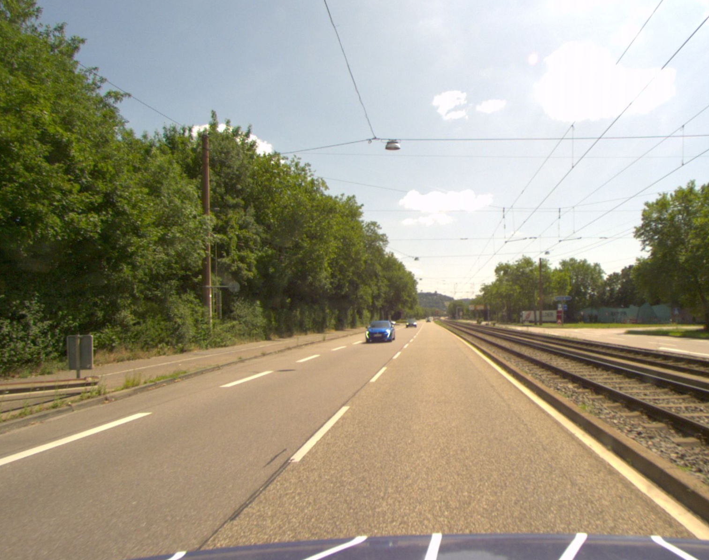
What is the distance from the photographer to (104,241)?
16.0 metres

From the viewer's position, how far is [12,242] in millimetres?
12281

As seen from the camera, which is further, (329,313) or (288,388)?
(329,313)

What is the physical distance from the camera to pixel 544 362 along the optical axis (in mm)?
13137

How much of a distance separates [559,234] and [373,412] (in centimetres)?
1856

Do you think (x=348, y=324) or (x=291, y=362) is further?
(x=348, y=324)

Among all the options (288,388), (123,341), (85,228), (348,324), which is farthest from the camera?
(348,324)

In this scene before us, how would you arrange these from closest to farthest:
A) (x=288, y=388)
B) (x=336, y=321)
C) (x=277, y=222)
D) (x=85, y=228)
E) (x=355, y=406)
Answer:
1. (x=355, y=406)
2. (x=288, y=388)
3. (x=85, y=228)
4. (x=277, y=222)
5. (x=336, y=321)

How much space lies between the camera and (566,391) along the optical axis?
7860 mm

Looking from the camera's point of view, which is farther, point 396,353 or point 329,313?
point 329,313

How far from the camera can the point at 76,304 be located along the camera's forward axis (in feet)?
52.3

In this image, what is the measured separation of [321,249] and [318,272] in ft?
7.20

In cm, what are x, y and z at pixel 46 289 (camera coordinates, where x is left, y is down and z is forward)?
(893, 41, 1496)

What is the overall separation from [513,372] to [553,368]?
221cm

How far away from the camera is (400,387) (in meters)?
10.1

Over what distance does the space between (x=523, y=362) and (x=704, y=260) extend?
28.1 m

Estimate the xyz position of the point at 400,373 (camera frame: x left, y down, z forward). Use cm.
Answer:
(-145, 278, 1246)

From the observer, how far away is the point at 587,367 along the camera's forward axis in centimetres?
1131

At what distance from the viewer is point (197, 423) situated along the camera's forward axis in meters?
7.76

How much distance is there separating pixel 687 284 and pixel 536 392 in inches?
1587

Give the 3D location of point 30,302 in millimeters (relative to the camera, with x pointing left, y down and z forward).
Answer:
(8807, 740, 14048)

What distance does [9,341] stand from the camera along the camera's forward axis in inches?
520

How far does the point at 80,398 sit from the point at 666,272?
45.8 m
